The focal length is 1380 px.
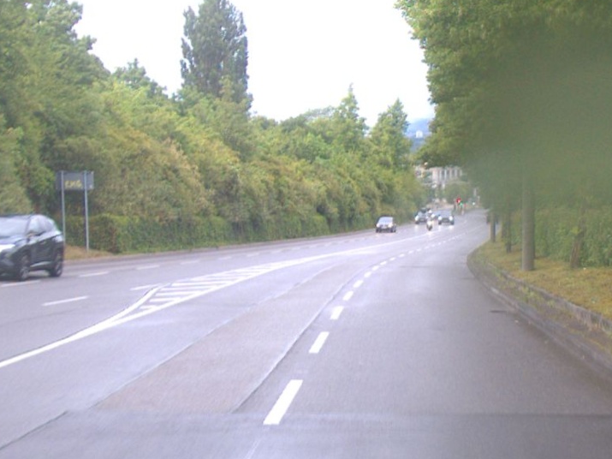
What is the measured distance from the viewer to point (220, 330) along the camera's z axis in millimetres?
20642

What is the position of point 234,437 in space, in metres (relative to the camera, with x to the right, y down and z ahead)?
(-0.53, 1.47, 10.43)

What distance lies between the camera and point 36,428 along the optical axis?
1107 centimetres

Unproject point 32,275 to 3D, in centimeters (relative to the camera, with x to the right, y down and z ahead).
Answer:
(-693, 111, 3611)

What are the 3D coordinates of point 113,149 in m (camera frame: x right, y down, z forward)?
(-8.09, -3.23, 59.66)

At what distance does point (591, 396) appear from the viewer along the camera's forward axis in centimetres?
1272

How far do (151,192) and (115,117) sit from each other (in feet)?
12.0

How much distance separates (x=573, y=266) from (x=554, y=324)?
10.7 meters

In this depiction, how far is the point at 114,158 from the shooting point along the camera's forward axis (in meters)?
56.6

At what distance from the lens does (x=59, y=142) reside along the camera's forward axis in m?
55.6

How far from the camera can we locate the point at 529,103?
32583 millimetres

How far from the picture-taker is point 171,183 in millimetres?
68337

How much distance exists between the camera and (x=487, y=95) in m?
37.6

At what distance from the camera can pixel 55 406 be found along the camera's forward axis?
495 inches
